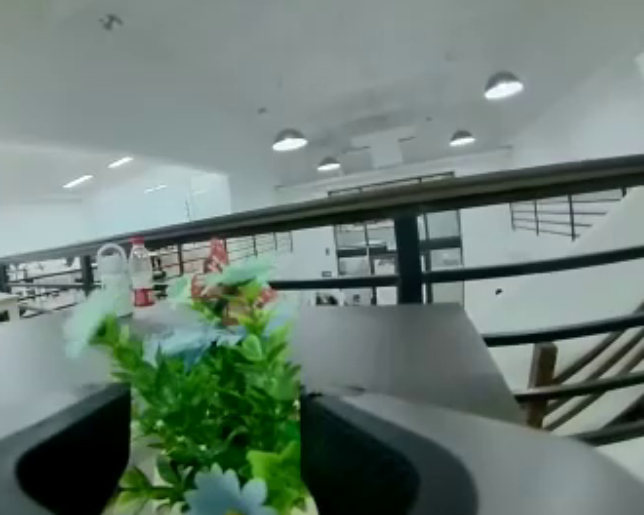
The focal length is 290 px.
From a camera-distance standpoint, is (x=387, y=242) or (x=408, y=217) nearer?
(x=408, y=217)

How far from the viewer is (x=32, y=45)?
5.102 ft

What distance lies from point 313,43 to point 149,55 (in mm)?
2368

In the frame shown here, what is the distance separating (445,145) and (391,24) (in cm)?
377.4

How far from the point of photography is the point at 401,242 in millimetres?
827

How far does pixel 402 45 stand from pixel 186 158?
4.012 m

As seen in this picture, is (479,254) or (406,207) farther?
(479,254)

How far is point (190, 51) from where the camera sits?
3.204 m

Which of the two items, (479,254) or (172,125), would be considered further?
(479,254)

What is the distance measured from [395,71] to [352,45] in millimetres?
1226

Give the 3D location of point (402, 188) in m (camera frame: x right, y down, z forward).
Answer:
(0.216, -0.176, 0.802)

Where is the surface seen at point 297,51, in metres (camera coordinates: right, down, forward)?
(-0.161, -3.058, 3.954)

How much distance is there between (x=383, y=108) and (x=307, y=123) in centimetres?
171.4

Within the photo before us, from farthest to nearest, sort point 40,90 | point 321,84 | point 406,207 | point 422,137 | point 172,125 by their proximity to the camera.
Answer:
point 422,137 > point 321,84 > point 172,125 > point 40,90 > point 406,207

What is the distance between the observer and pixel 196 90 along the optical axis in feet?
13.161

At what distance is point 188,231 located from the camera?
94.5cm

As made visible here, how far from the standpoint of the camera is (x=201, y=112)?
4324 millimetres

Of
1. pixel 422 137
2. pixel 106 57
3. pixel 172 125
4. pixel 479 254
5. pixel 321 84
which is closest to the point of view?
pixel 106 57

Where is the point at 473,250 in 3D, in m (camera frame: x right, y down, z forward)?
(4.164, -0.154, 8.403)

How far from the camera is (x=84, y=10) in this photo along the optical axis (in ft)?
5.873

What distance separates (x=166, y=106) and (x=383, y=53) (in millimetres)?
3573

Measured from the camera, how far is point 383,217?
828 millimetres

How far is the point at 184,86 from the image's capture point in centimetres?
375.3
